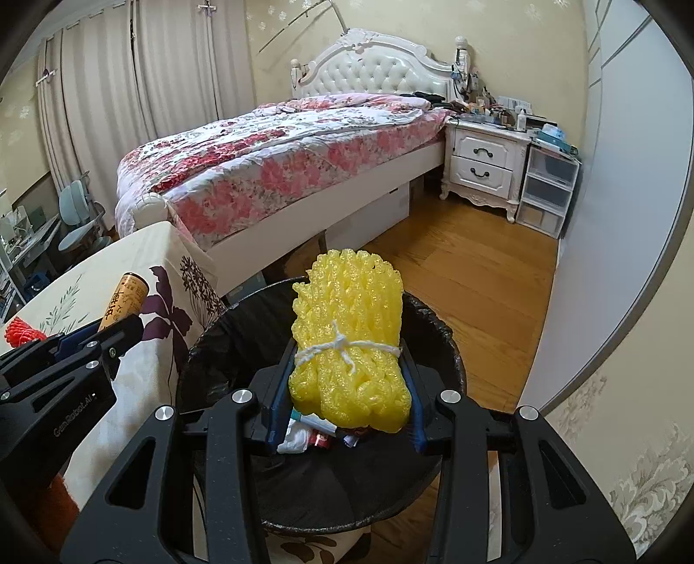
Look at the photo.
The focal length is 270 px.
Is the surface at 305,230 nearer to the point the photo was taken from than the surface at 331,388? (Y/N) N
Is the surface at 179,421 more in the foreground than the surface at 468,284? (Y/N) Y
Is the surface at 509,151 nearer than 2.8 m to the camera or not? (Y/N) Y
